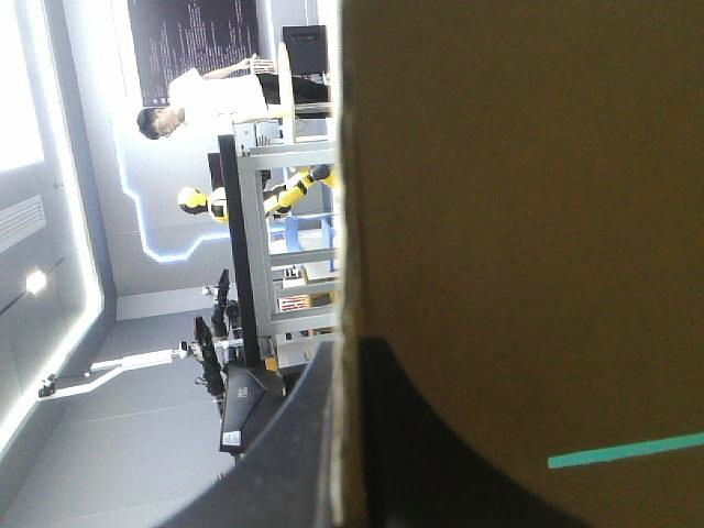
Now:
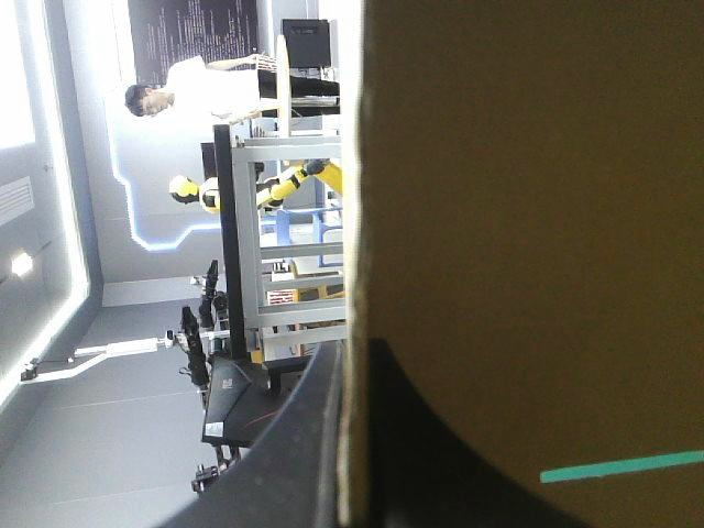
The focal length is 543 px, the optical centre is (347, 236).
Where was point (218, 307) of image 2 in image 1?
[230, 316]
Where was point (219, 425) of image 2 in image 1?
[236, 433]
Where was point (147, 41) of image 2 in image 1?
[151, 55]
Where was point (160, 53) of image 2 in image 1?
[163, 67]
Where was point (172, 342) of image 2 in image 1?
[186, 353]
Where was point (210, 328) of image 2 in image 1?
[224, 337]
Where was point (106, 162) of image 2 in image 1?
[114, 177]
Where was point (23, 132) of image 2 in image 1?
[31, 152]
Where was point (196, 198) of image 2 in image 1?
[205, 208]
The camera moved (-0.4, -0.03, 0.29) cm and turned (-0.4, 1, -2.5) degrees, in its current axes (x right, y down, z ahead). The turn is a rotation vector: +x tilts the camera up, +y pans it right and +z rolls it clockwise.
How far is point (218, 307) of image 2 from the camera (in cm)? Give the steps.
Same point in image 1: (230, 316)
Lens distortion: small
Without the rotation = (230, 316) rotated by (0.4, -1, 2.5) degrees = (217, 307)
Shift in x = 217 - 218 = -1 px, too small to triangulate
Depth by eye ~ 238.8 cm
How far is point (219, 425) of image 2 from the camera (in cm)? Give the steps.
Same point in image 1: (236, 433)
Lens distortion: small
Without the rotation = (236, 433) rotated by (0.4, -1, 2.5) degrees = (218, 424)
Shift in x = 218 - 219 = -1 px, too small to triangulate
Depth by eye ~ 141.3 cm
